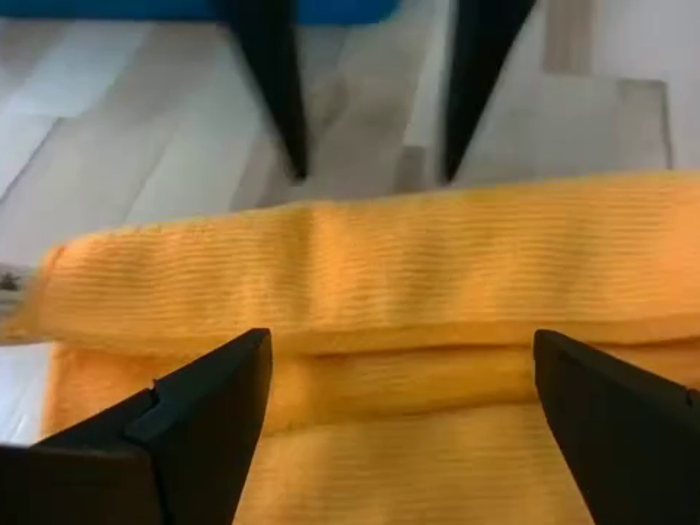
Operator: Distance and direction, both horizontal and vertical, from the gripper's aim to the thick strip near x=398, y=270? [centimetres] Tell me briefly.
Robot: Shift it 0.0 centimeters left and 1.4 centimeters up.
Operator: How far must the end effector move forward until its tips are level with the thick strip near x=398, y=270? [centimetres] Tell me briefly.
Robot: Approx. 1.5 centimeters.
